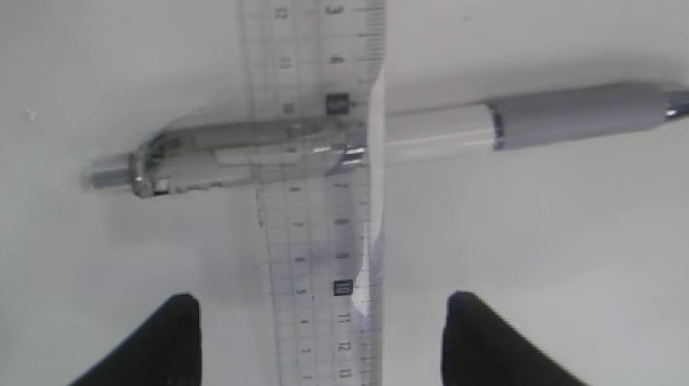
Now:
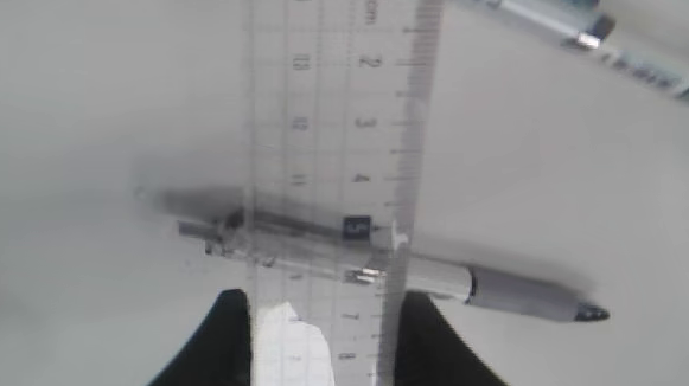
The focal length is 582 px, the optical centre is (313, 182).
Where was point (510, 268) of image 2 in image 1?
[549, 85]
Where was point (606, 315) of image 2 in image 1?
out of view
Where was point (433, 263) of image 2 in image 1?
[433, 113]
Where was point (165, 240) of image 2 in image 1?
[88, 198]
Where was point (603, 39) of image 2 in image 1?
out of view
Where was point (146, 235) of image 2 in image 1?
[63, 198]
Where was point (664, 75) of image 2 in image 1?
out of view
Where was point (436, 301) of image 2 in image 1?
[465, 165]
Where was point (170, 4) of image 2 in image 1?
out of view
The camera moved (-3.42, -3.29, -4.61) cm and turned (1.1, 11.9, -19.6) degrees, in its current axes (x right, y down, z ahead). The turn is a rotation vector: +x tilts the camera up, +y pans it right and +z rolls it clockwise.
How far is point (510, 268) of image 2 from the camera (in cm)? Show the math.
Same point in image 1: (549, 85)
Lens distortion: small
Without the rotation = (549, 85) rotated by (-1.1, -11.9, 19.6) degrees = (435, 162)
Disparity in y = 162 - 268 = -106 px
Pixels from centre = 162 - 182 = -20 px
Depth = (focal length × move down - pixels from centre × move ahead) / disparity = (582 × (-3.29) - (-20) × (-4.61)) / (-106) = (-1914.78 - 92.2) / (-106) = -2006.98 / (-106) = 18.9 cm
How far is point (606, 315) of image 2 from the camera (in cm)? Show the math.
Same point in image 1: out of view, so can't triangulate
Estimated depth ≈ 19.6 cm
